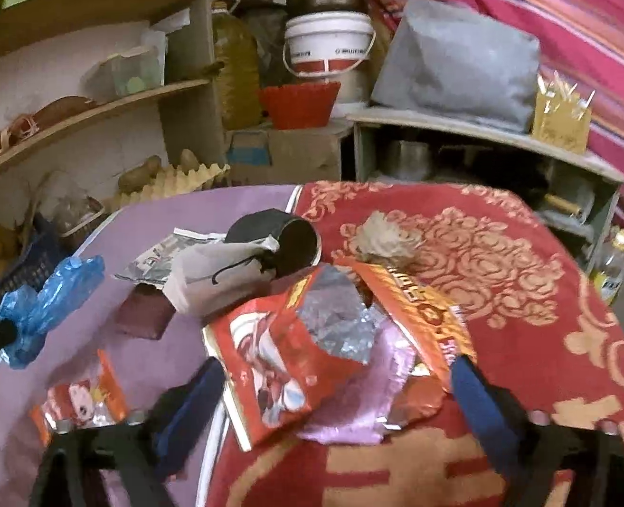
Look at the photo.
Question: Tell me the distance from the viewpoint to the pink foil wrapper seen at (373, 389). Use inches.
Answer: around 5.5 inches

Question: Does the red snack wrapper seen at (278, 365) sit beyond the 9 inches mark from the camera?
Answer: no

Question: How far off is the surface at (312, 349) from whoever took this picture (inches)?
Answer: around 3.9 inches

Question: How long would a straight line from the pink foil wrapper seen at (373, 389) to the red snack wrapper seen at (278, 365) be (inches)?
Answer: around 2.3 inches

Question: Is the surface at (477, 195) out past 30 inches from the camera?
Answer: no

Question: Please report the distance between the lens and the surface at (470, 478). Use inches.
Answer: around 4.0 inches

